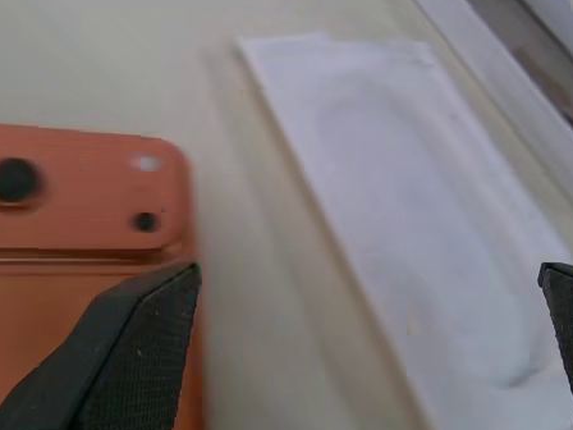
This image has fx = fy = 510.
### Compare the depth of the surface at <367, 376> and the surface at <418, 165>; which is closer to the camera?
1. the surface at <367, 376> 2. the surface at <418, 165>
1

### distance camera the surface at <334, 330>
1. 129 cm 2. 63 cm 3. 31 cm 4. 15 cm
4

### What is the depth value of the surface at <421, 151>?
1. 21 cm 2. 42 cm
1

